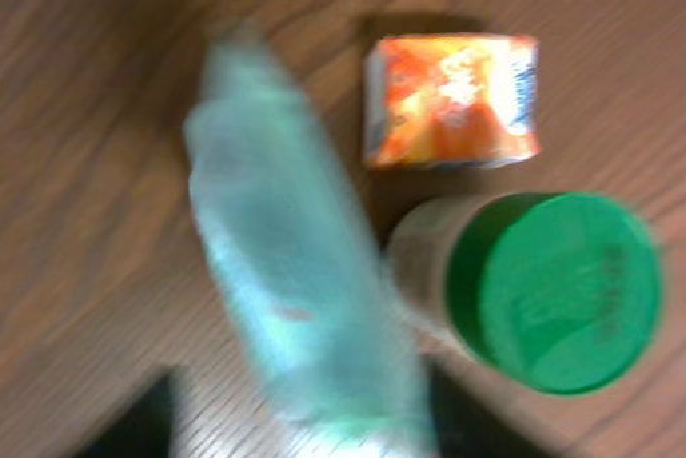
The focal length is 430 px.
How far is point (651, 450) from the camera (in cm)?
24.3
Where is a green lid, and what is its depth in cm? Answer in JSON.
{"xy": [554, 287], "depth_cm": 13.1}
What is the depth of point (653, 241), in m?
0.234
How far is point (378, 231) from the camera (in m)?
0.211
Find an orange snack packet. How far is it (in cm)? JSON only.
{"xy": [450, 82], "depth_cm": 18.4}
